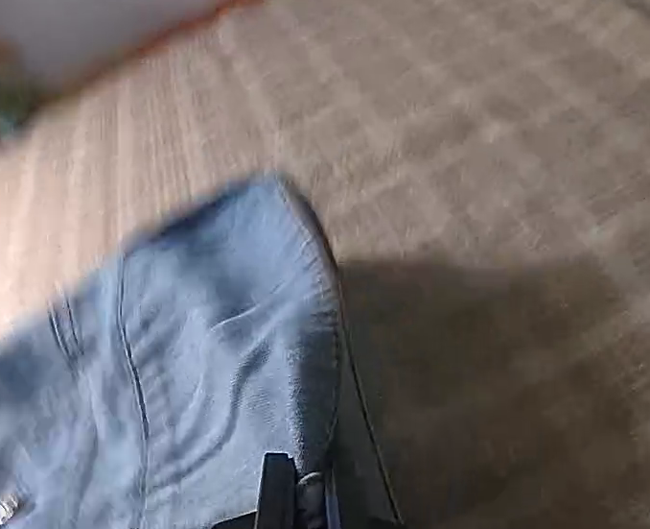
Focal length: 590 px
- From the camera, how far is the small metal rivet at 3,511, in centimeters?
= 20
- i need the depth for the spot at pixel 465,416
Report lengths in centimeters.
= 19
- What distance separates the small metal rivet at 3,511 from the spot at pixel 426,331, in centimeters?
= 18
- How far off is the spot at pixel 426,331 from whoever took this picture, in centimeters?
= 21
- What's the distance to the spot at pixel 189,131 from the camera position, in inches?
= 15
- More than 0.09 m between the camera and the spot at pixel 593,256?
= yes
